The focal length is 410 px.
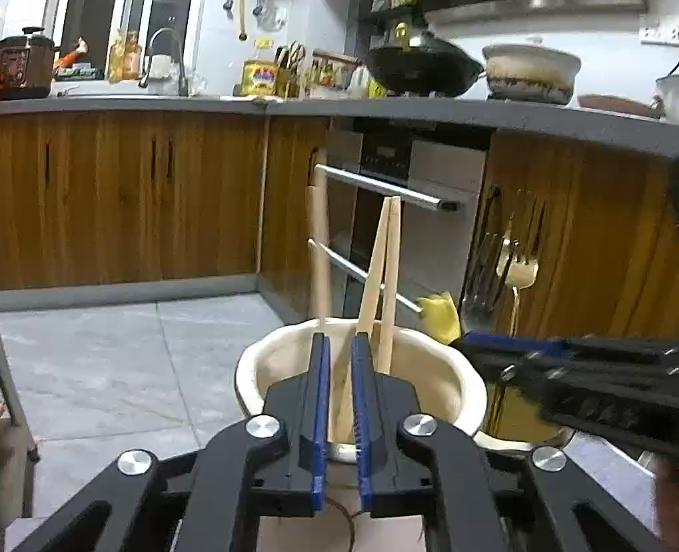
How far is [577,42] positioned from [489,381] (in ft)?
4.004

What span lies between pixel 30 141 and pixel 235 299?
102.6 centimetres

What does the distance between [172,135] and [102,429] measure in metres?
1.009

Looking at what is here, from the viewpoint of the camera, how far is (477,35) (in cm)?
124.3

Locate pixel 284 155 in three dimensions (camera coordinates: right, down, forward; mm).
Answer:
(-190, -416, 1376)

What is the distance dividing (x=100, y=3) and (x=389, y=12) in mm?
1443

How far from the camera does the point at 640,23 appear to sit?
2.349ft

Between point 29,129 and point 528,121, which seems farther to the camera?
point 29,129

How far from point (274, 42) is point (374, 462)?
218.2 cm

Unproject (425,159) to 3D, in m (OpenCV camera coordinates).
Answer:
(0.171, -0.229, 0.780)

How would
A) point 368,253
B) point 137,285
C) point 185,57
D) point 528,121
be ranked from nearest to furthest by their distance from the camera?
point 528,121 < point 368,253 < point 137,285 < point 185,57

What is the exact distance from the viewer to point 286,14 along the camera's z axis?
5.945ft

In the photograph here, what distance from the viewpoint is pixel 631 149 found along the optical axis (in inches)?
15.80

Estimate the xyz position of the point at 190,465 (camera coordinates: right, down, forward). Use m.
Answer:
(-0.030, 0.039, 0.074)

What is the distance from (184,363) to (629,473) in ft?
3.919

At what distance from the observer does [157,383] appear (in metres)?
1.079

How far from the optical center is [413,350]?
16.2 cm

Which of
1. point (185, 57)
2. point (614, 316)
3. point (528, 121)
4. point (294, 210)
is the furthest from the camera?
point (185, 57)

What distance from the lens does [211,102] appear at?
4.385 ft

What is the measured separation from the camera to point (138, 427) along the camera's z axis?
0.898 metres

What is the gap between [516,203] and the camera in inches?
23.73

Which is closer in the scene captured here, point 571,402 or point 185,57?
point 571,402

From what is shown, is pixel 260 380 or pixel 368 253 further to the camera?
pixel 368 253
